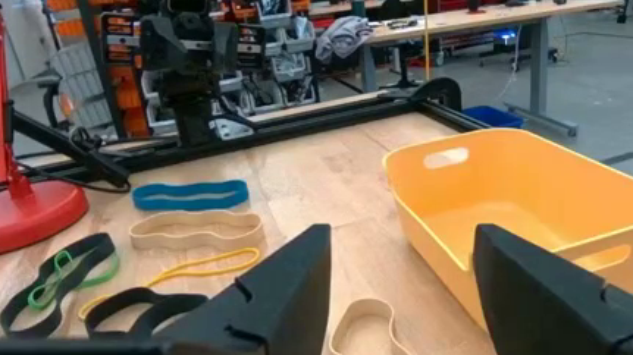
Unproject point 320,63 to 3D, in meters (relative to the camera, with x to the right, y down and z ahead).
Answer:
(0.029, -0.616, 2.568)

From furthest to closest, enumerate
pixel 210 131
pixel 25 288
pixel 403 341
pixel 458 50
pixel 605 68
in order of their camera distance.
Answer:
pixel 458 50 → pixel 605 68 → pixel 210 131 → pixel 25 288 → pixel 403 341

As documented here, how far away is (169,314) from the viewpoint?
1.262 ft

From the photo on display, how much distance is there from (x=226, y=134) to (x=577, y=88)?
11.773 ft

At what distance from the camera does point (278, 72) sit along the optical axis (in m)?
2.399

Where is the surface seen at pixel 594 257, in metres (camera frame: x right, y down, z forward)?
(0.170, 0.049, 0.279)

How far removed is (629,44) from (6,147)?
18.183ft

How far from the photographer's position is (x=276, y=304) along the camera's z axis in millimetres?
69

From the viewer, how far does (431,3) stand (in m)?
3.348

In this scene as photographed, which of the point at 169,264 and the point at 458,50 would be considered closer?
the point at 169,264

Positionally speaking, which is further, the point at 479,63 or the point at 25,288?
the point at 479,63

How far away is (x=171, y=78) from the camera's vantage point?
2.208 ft

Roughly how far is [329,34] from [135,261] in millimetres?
2115

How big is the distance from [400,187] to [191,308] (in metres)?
0.205

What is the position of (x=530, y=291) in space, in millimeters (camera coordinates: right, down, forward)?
(35, 19, 76)

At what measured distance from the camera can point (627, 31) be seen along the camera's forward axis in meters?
4.968

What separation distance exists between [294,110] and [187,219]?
0.391 metres

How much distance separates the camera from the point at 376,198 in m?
0.524

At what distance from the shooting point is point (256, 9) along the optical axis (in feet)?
7.545

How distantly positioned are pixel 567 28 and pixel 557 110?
3070 millimetres

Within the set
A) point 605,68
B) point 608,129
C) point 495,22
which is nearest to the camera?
point 495,22

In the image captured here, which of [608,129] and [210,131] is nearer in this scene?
[210,131]

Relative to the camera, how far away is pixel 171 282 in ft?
1.423
